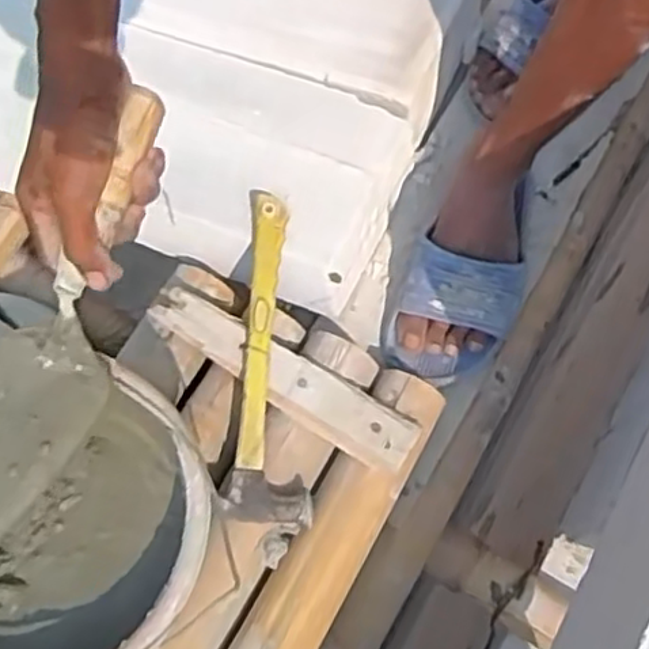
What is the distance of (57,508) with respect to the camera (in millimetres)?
601

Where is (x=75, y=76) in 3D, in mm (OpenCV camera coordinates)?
(-142, -141, 467)

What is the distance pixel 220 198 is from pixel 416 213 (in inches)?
8.59

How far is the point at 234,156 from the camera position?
0.777 meters

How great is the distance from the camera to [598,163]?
0.870 metres

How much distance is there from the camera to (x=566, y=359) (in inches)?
60.83

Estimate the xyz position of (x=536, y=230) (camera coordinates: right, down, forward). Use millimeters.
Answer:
(218, -97, 841)

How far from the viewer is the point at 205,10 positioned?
0.851 m

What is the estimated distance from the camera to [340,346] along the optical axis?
2.414ft

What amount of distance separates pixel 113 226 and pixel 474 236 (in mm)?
360

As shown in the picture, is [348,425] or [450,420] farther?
[450,420]

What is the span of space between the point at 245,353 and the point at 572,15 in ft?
1.228

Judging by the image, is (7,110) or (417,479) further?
(7,110)

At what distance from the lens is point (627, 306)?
1.588 meters

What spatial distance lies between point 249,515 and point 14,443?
0.211m

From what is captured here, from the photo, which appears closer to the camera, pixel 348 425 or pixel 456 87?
pixel 348 425

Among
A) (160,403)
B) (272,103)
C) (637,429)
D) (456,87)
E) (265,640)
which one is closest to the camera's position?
(160,403)

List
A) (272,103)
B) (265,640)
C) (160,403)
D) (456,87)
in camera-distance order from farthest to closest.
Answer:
(456,87) → (272,103) → (265,640) → (160,403)

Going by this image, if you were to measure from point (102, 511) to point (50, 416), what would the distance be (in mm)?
102

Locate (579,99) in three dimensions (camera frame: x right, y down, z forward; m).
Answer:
(0.204, -0.180, 0.658)

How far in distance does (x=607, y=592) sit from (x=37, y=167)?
47.5 centimetres

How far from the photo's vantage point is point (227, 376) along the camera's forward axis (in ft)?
2.445

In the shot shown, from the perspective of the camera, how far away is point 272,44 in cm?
84.1
